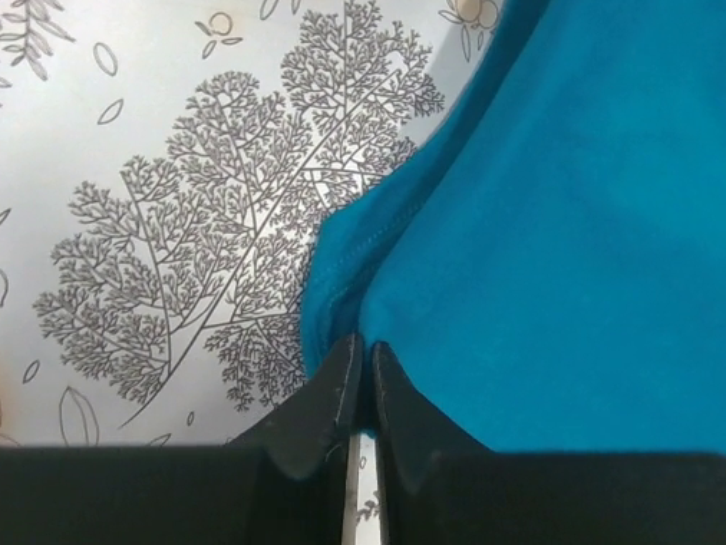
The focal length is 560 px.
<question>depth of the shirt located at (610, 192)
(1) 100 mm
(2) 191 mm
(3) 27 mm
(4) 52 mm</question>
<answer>2</answer>
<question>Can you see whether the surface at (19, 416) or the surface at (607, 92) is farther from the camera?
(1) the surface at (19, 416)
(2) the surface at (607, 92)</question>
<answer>2</answer>
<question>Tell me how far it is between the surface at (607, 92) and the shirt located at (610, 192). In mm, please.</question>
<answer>33 mm.</answer>
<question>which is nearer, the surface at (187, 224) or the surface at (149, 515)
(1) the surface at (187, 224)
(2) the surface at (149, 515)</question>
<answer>2</answer>
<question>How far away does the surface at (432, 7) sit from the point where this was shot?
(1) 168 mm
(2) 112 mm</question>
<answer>1</answer>
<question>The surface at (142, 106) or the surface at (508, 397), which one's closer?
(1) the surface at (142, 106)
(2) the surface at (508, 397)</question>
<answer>1</answer>
